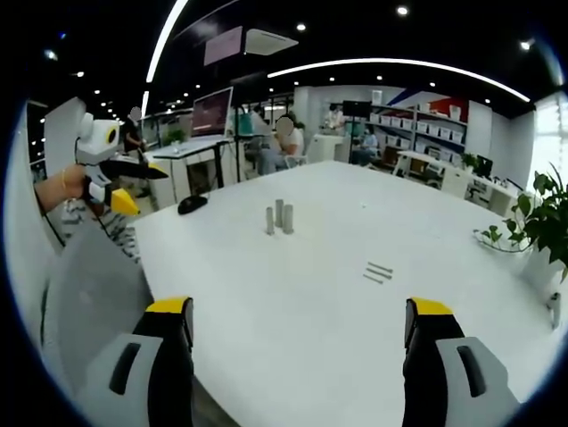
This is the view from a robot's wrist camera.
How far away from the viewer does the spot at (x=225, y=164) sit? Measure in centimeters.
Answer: 220.6 centimeters
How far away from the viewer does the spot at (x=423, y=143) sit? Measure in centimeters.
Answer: 366.4 centimeters
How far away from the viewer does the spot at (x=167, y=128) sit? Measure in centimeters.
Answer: 417.6 centimeters
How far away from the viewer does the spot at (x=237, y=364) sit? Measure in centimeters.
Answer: 17.0 centimeters
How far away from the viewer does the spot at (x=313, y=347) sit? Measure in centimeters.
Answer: 19.3 centimeters
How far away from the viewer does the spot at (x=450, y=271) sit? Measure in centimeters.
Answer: 27.8 centimeters
